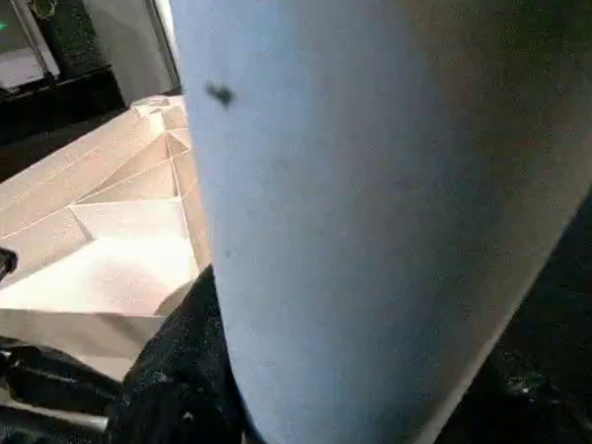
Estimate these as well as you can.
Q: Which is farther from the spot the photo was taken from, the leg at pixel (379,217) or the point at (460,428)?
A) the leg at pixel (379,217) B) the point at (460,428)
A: B) the point at (460,428)
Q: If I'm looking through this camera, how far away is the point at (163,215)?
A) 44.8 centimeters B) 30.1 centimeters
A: B) 30.1 centimeters
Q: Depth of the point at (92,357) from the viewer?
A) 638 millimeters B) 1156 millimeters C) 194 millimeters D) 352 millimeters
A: C) 194 millimeters
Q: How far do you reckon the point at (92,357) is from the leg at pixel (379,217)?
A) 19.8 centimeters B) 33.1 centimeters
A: A) 19.8 centimeters
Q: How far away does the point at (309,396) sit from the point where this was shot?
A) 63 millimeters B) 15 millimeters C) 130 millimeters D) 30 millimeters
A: A) 63 millimeters
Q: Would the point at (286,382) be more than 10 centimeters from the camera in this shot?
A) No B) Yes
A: A) No
